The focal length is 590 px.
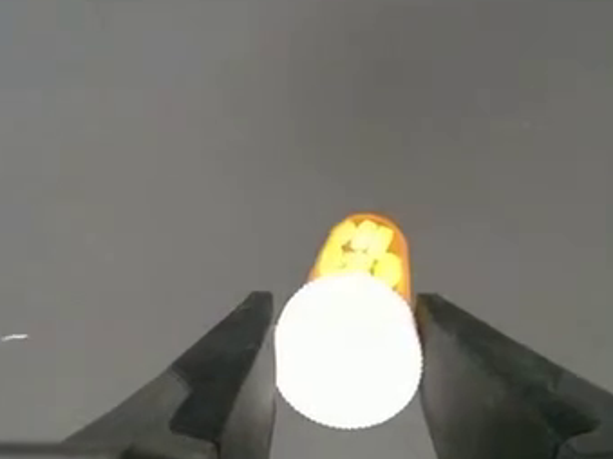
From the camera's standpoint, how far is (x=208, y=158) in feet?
0.681

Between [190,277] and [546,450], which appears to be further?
[190,277]

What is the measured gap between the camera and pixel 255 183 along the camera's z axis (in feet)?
0.685

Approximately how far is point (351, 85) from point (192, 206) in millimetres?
72

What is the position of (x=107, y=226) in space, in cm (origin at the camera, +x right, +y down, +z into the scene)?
(-7.6, -0.1, 22.0)

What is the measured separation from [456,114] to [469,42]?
0.023 meters

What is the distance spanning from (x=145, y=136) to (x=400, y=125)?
9.0 centimetres

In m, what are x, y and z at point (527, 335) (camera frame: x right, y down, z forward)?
(0.081, 0.039, 0.217)

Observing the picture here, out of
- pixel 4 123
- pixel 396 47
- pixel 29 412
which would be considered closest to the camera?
pixel 396 47

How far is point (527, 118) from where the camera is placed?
7.59 inches

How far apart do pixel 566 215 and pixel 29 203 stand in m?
0.196

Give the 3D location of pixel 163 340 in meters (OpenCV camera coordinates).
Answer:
(-0.057, 0.044, 0.233)

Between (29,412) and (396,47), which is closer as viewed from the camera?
(396,47)

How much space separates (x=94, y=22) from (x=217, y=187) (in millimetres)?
70

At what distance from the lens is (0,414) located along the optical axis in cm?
25.3

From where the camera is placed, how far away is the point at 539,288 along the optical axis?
211mm

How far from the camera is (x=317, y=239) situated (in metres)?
0.213

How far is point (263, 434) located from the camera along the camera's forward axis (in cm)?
8.3

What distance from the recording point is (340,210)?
0.685 feet

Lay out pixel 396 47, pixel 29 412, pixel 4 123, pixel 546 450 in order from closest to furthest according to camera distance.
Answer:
pixel 546 450, pixel 396 47, pixel 4 123, pixel 29 412

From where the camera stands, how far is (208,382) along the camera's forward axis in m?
0.070

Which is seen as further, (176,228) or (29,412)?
(29,412)

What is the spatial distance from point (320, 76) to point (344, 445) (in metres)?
0.146
